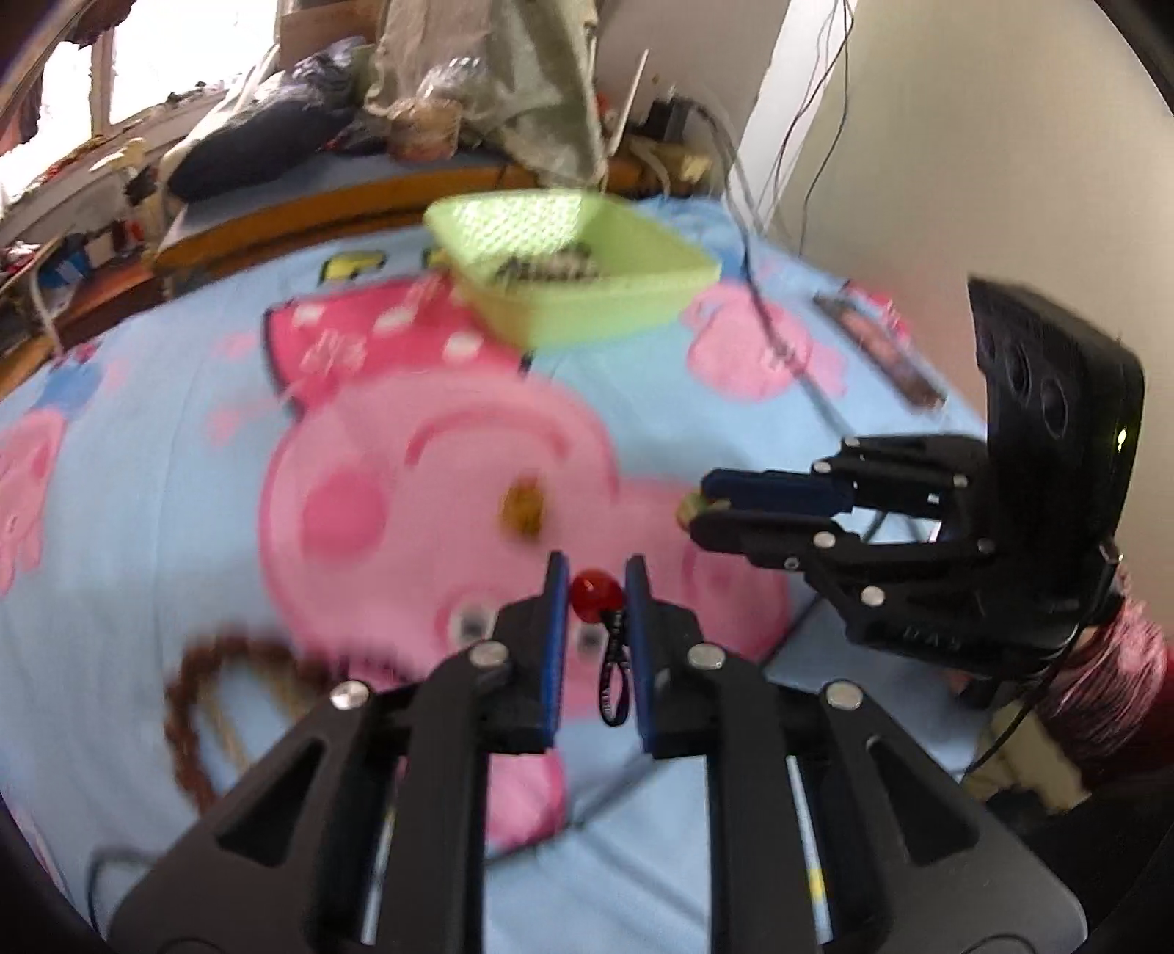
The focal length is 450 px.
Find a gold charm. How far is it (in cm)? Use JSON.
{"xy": [523, 511], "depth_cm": 18.6}
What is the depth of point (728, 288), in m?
0.382
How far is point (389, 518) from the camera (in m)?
0.177
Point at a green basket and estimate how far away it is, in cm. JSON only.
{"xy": [661, 283], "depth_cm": 24.6}
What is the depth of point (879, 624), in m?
0.103
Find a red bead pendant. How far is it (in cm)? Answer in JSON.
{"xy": [591, 591], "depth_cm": 12.1}
